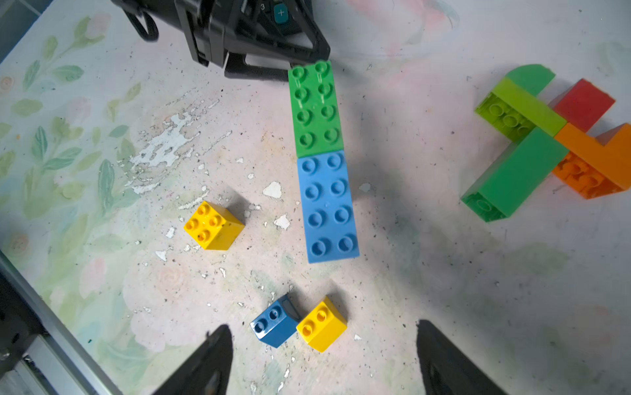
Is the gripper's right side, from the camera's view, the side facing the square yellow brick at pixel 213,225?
no
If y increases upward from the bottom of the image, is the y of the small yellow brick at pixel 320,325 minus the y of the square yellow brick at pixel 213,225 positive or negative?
negative
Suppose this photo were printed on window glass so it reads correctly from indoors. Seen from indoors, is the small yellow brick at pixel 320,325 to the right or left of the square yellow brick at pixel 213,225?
right
